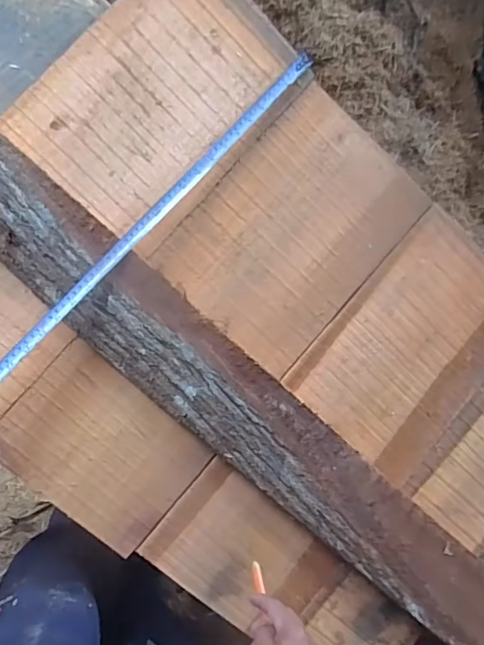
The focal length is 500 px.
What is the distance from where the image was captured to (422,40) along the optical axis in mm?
1154

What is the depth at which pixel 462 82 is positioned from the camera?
4.012 ft

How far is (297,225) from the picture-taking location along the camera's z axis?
0.693 meters

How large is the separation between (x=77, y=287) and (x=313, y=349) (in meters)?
0.327

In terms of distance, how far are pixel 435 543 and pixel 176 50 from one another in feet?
2.456

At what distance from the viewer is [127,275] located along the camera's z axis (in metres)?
0.596

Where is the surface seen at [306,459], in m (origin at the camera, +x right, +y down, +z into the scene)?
(0.084, 0.182, 0.662)

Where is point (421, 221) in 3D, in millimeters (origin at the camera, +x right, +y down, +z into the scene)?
(251, -141, 737)

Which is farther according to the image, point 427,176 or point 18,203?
point 427,176

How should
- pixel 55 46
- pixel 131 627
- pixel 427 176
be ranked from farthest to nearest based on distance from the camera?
pixel 427 176 > pixel 131 627 > pixel 55 46

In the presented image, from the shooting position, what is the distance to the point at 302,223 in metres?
0.695

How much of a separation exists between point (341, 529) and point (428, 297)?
0.348m

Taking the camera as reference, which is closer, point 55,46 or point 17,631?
point 17,631

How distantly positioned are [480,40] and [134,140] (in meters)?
1.010

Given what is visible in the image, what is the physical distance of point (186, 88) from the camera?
0.649 m

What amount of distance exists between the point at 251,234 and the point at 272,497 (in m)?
0.355

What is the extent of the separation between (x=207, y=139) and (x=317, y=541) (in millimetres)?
568

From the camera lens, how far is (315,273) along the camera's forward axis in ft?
2.301

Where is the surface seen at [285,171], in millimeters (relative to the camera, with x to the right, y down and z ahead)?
(57, -203, 690)

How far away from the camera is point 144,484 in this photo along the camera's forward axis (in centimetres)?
63.9

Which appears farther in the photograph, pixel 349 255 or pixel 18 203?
pixel 349 255

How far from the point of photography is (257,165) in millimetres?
680

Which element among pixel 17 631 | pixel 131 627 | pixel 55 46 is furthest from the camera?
pixel 131 627
